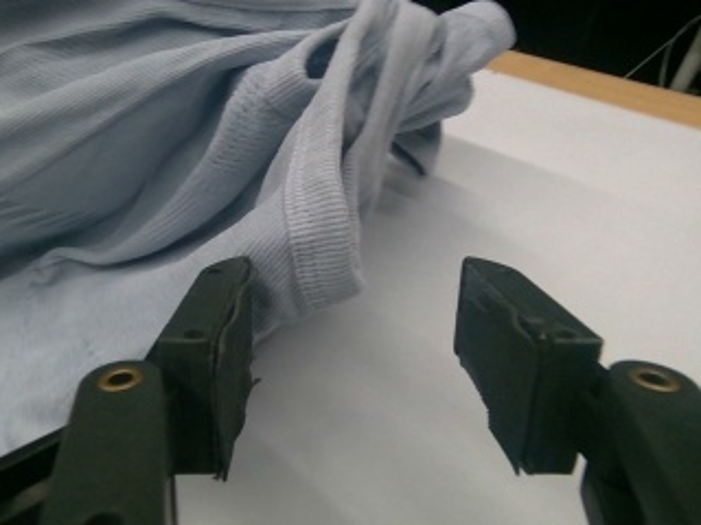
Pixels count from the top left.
What depth does the camera see the garment @ 71,141 at, in centimeters? No need to be exact. If something is missing from the image, reply 'N/A'.
Answer: 15
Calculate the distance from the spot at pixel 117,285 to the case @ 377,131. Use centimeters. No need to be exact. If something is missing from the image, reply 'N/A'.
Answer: N/A
From the viewpoint of this shot, is the spot at pixel 590,191 under 10cm away? Answer yes or no.
Answer: No
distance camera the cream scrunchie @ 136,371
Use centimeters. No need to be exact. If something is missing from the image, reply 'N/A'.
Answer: N/A
Identify the one closer to the camera: the spot at pixel 518,324 or the spot at pixel 125,184.
Answer: spot at pixel 518,324
